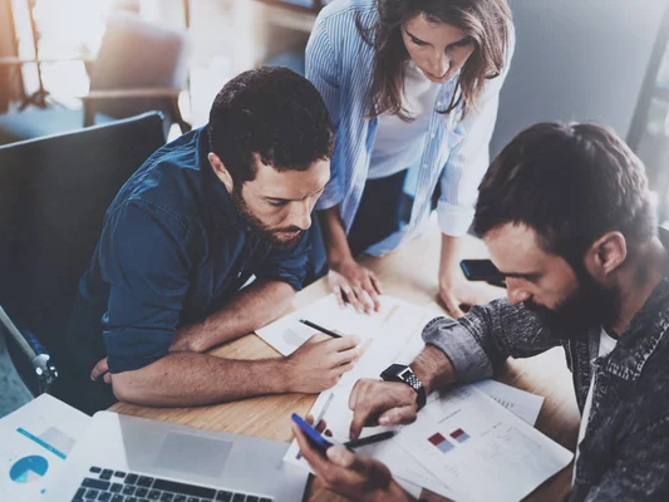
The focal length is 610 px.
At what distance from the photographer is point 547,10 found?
1767 millimetres

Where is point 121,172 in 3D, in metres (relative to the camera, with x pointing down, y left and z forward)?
(-0.18, 0.48, 1.36)

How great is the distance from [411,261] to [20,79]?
3.80m

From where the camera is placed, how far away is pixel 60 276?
1.30m

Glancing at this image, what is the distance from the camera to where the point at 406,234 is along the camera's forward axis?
5.31 feet

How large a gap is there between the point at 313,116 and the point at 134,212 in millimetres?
342

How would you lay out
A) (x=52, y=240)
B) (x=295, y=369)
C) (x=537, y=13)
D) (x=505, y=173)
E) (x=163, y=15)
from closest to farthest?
(x=505, y=173), (x=295, y=369), (x=52, y=240), (x=537, y=13), (x=163, y=15)

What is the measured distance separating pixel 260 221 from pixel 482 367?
49cm

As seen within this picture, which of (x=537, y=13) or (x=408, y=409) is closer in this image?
(x=408, y=409)

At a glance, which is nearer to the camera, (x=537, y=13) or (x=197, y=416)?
(x=197, y=416)

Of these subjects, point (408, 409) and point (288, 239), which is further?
point (288, 239)

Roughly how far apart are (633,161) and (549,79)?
1.03 m

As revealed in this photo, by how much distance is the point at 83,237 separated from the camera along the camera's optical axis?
4.28 ft

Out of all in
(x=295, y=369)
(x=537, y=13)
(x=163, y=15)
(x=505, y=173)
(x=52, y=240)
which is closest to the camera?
(x=505, y=173)

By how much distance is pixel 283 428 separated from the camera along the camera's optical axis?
99 centimetres

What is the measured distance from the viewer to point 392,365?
1092 mm

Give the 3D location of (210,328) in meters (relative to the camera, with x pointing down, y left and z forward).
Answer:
(0.15, 0.24, 1.17)

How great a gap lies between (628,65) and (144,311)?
4.74 ft

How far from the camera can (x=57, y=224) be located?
4.12 feet

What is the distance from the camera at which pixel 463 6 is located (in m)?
1.17

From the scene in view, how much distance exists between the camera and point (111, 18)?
3108mm

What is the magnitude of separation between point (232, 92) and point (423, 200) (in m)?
0.72

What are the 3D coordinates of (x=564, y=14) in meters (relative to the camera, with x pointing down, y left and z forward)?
(-0.68, -0.66, 1.74)
